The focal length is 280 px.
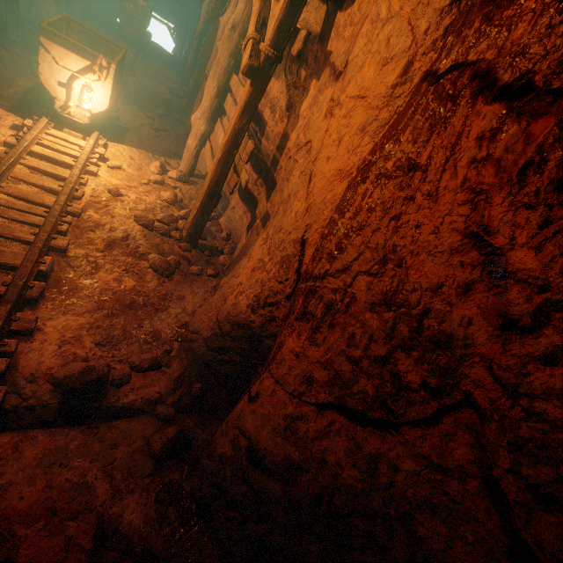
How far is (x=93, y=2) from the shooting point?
13.1m

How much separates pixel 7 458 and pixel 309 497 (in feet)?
7.05

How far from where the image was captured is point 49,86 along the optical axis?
470 centimetres

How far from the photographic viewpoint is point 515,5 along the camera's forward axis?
1.34 m

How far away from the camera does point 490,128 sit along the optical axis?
1.30 metres

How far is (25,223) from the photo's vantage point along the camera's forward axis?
346cm

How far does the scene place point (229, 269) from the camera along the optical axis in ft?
15.1

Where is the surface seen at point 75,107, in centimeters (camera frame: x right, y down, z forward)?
(-365, -307, 498)

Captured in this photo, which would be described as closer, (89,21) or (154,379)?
(154,379)

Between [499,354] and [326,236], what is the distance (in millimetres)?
1362

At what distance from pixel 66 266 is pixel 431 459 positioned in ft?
13.5

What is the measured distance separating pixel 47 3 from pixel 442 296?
1401 centimetres

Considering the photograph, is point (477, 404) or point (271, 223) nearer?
point (477, 404)

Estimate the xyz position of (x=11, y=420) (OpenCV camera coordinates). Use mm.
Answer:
(-2217, 1139, 2314)

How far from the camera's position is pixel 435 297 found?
1.49m

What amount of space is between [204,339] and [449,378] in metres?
2.58

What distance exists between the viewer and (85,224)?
4020 mm

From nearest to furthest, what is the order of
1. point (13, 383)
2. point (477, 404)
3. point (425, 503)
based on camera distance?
1. point (477, 404)
2. point (425, 503)
3. point (13, 383)

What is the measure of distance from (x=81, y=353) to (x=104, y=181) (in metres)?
3.37

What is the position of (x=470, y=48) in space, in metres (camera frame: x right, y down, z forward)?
(1.02, -1.26, 1.52)

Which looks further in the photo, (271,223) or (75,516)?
(271,223)

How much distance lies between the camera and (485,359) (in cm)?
126

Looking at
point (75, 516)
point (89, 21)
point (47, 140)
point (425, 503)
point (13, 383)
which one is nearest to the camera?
point (425, 503)
